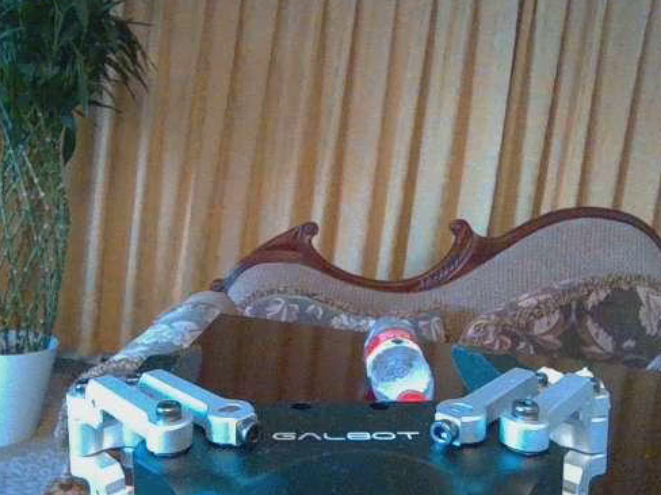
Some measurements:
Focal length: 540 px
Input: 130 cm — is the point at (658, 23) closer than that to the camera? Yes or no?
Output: No
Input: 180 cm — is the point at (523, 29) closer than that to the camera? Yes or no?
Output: No
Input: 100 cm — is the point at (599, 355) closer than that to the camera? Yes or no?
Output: No
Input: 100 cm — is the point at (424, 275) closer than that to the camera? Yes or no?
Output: No
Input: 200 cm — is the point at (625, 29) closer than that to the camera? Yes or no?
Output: No
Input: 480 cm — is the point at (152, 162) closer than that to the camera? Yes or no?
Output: Yes
